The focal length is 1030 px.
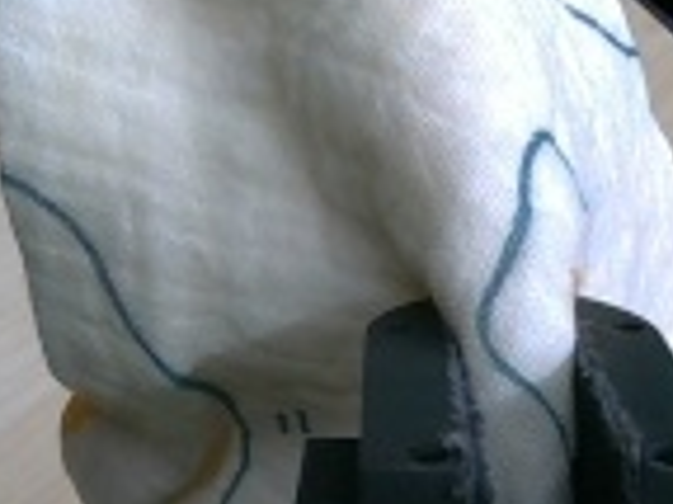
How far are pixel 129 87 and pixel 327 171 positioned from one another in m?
0.022

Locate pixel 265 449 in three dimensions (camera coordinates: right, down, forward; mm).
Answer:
(-8, 24, 121)

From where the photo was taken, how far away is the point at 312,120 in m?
0.103

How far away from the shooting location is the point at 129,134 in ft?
0.353

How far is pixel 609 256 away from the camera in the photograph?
4.57 inches

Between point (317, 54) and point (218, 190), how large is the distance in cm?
1.8

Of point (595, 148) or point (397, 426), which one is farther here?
point (595, 148)

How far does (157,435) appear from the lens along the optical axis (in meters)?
0.127

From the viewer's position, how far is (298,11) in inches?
3.97

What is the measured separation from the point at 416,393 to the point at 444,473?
0.012 metres

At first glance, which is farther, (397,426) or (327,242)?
(327,242)

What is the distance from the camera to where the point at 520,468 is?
9.1 cm

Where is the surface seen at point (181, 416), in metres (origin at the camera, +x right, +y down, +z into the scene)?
(-0.018, 0.020, 0.122)

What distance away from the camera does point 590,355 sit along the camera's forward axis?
0.091 meters

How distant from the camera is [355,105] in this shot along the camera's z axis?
0.323ft

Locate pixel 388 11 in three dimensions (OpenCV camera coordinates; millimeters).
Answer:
(5, -22, 97)

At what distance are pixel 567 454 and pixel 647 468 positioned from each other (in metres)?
0.018

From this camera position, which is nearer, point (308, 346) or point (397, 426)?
point (397, 426)

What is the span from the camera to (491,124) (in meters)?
0.095

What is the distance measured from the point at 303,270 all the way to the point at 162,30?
28mm
